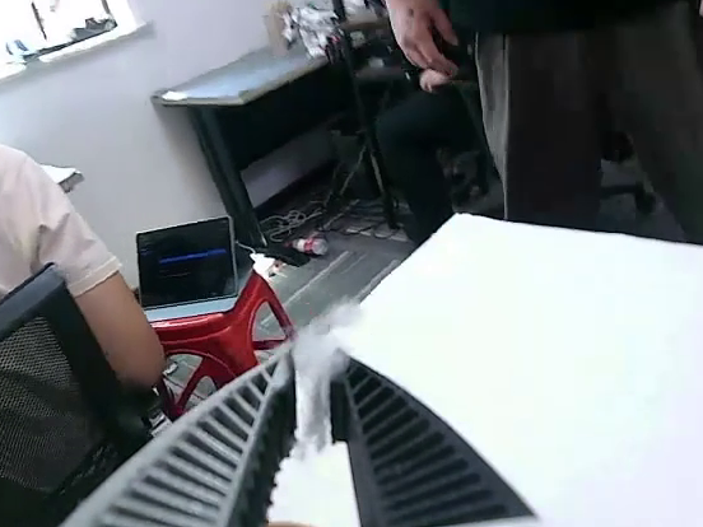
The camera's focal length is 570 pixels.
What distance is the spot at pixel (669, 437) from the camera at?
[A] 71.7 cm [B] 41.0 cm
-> [B] 41.0 cm
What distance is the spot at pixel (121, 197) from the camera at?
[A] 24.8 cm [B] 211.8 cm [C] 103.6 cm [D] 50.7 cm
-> [B] 211.8 cm
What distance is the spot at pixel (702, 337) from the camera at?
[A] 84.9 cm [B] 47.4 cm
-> [B] 47.4 cm
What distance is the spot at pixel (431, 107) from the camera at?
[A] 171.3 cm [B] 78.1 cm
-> [A] 171.3 cm
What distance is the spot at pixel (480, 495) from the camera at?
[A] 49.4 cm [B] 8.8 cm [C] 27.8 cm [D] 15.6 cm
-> [B] 8.8 cm
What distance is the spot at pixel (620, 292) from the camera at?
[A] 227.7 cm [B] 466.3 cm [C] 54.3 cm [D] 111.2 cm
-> [C] 54.3 cm
